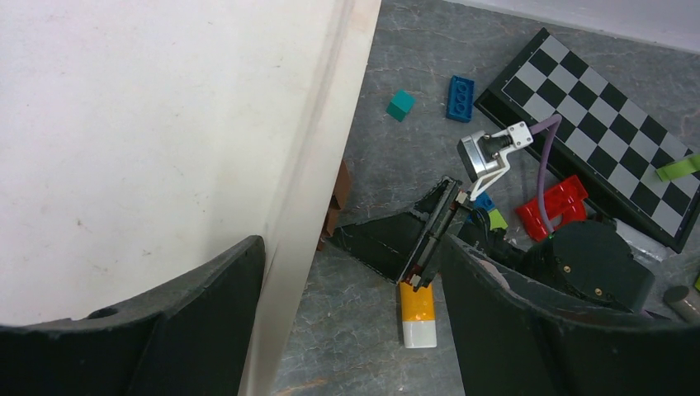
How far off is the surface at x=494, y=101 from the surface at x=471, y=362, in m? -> 0.428 m.
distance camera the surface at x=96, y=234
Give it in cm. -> 14.5 cm.
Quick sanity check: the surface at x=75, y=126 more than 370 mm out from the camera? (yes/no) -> No.
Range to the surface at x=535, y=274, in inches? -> 10.0 in.
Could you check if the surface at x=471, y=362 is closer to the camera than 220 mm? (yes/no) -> Yes.
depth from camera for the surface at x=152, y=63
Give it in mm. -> 171 mm.
